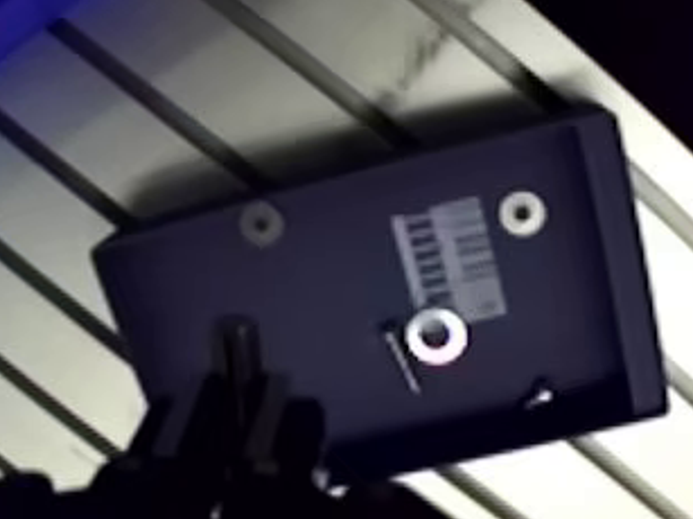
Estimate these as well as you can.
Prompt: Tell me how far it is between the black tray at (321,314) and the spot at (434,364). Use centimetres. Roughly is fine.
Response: around 5 centimetres

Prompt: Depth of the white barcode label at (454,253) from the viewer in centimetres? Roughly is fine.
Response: around 34 centimetres

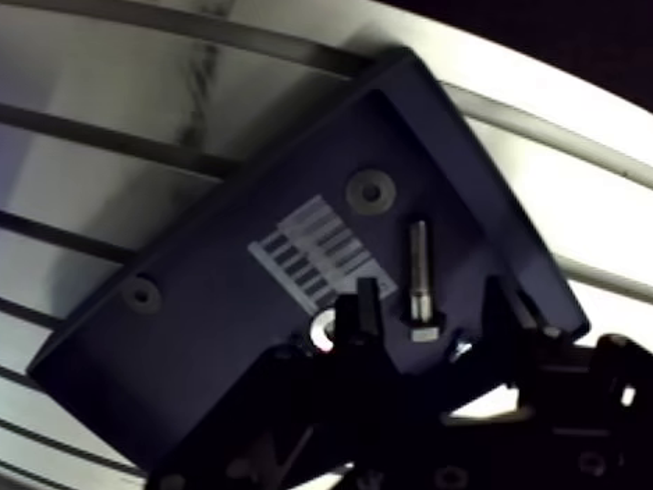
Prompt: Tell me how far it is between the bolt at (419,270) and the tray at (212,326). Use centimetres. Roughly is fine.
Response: around 9 centimetres

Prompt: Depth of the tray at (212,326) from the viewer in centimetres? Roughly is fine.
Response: around 22 centimetres

